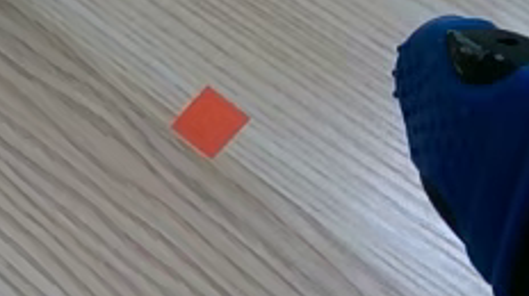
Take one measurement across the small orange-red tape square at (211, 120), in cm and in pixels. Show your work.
Real span: about 2.0 cm
Edges: (189, 143), (229, 103)
Span in the image = sqrt((229 - 189)^2 + (143 - 103)^2) = 57 px
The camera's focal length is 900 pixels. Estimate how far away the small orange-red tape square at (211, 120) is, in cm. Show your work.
Distance = focal length * real span / span in the image = 900 * 2.0 / 57 = 31.6 cm
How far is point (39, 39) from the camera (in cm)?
33.5
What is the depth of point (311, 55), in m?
0.324
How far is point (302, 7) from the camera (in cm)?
33.2
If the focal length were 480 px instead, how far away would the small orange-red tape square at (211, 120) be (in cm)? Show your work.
Distance = focal length * real span / span in the image = 480 * 2.0 / 57 = 16.8 cm
